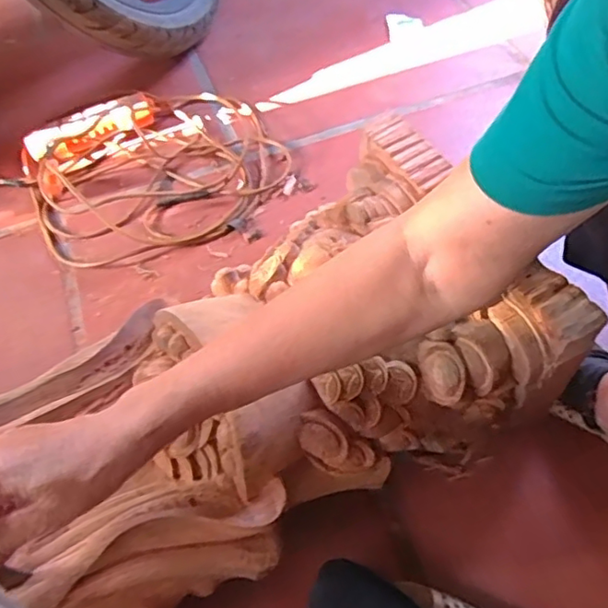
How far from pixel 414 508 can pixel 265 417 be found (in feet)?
0.72

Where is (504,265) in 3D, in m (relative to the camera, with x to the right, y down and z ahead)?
(0.121, -0.023, 0.351)

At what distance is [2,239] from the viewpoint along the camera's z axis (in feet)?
2.72

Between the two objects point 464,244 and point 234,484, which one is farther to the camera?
point 234,484

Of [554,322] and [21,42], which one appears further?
[21,42]

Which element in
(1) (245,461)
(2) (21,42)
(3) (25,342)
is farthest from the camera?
(2) (21,42)

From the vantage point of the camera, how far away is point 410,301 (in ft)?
1.22

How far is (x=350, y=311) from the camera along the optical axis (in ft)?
1.20

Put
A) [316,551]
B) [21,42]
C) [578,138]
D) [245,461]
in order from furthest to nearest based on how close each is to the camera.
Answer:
[21,42], [316,551], [245,461], [578,138]

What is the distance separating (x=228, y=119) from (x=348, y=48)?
0.887 ft

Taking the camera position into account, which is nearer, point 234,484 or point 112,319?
point 234,484

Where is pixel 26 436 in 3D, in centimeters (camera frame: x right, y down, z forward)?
(-16.8, 8.0, 35.0)

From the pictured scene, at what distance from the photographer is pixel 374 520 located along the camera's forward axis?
1.880 ft

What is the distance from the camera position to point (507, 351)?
1.508 ft

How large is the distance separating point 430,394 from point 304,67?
0.74 m

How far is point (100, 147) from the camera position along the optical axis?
90.8 cm

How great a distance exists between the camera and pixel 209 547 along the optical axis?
45.3 centimetres

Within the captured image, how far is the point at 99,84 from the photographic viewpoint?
3.464ft

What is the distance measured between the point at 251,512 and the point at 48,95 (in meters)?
0.90

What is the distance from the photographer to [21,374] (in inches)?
28.13

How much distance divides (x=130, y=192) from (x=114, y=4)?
0.28m

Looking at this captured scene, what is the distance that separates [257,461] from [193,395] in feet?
0.37

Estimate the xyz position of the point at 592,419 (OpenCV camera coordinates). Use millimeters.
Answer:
(285, 114, 574)
